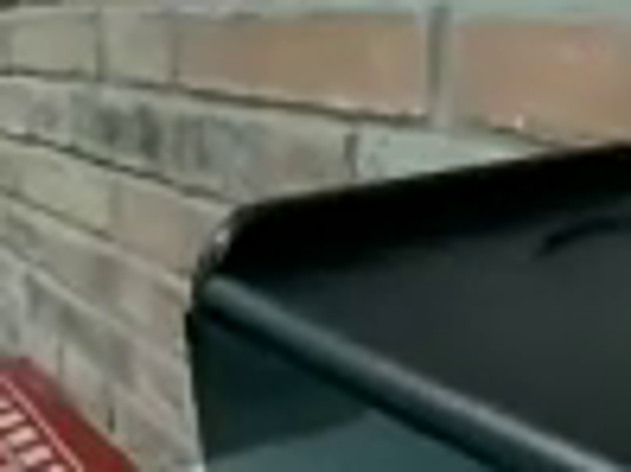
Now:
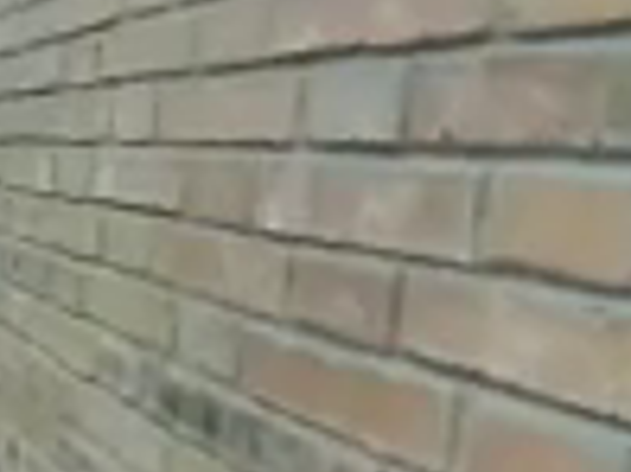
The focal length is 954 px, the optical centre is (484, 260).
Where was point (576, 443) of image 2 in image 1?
[601, 20]
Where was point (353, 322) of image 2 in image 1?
out of view
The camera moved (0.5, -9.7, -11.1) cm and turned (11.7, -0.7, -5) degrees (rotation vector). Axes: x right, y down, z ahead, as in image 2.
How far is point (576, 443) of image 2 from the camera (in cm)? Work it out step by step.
In image 1: (601, 20)
Lens distortion: small
Corrected for the turn = (601, 20) rotated by (-11.7, 0.7, 5) degrees = (621, 230)
Disparity in y = 230 - 443 = -213 px
Pixels from centre = 230 - 260 = -30 px
Depth = (focal length * move down - pixels from centre * move ahead) / disparity = (954 * (-9.7) - (-30) * (-11.1)) / (-213) = (-9253.8 - 333) / (-213) = -9586.8 / (-213) = 45.0 cm
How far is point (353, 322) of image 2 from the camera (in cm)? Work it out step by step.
In image 1: out of view, so can't triangulate
Depth ≈ 58.2 cm
